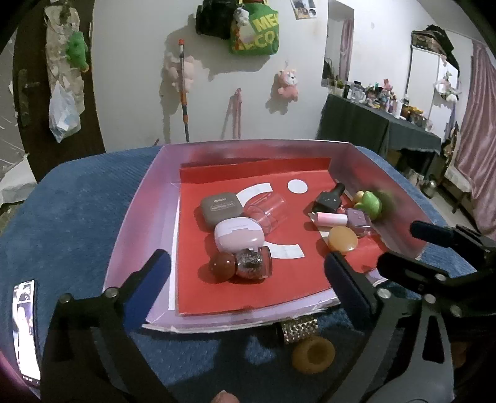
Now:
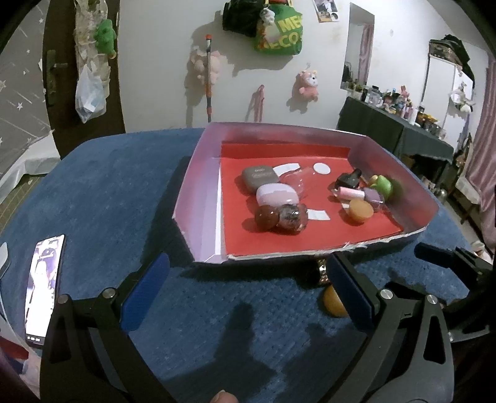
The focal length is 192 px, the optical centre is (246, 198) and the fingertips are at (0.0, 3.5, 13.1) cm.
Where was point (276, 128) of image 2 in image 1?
[244, 144]
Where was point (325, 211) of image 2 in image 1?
[299, 245]
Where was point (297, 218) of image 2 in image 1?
[259, 266]
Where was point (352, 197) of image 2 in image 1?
[332, 224]
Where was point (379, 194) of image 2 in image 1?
[365, 215]
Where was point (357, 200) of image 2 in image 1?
[339, 227]
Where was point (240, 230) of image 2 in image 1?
[195, 281]
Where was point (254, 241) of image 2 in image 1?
[211, 295]
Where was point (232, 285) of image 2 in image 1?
[189, 344]
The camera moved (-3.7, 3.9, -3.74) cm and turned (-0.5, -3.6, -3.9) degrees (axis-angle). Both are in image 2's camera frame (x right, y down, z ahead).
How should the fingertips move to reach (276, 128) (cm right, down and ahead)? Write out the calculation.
In image 1: (244, 144)
Lens distortion: too large to triangulate
Depth ≈ 31.3 cm
Right of the camera ≈ 5.3 cm
Down from the camera ≈ -12.0 cm
From the fingertips = (right, down, depth) - fingertips = (5.3, -12.0, 31.3) - (0.0, 3.5, 13.1) = (5.3, -15.5, 18.2) cm
Between the fingers? no
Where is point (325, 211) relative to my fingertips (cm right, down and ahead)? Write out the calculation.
In image 1: (299, 245)
Lens distortion: small
Corrected for the turn = (299, 245) rotated by (0.5, 3.6, 3.9) degrees = (309, 248)
Disparity in y = 248 - 211 = 37 px
Pixels from centre = 248 - 198 = 50 px
Depth = (focal length · move down - pixels from centre · move ahead) / disparity = (192 · 3.9 - 50 · (-3.74)) / 37 = (748.8 - (-187)) / 37 = 935.8 / 37 = 25.3 cm
Right of the camera ≈ 11.2 cm
Down from the camera ≈ 1.9 cm
From the fingertips = (right, down, depth) - fingertips = (11.2, 1.9, 25.3) - (0.0, 3.5, 13.1) = (11.2, -1.6, 12.2) cm
Between the fingers? no
